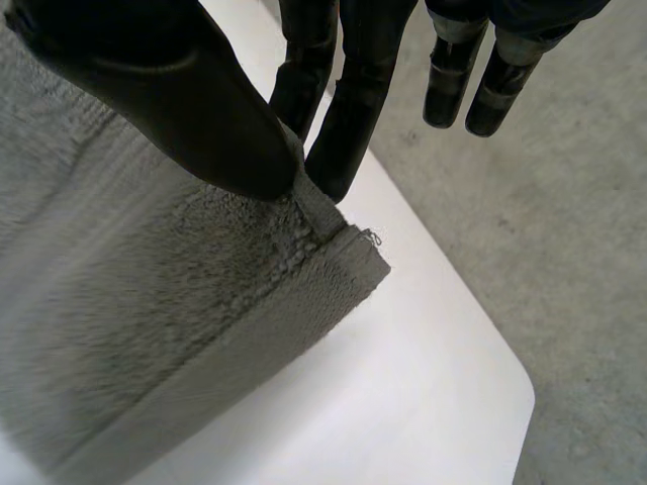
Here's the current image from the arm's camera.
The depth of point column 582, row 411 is 23.1 in.
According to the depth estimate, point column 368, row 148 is 28.5 in from the camera.
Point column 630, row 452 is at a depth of 22.0 in.
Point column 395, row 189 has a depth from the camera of 27.5 in.
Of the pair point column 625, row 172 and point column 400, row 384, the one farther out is point column 625, row 172.
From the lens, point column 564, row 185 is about 22.0 in away.
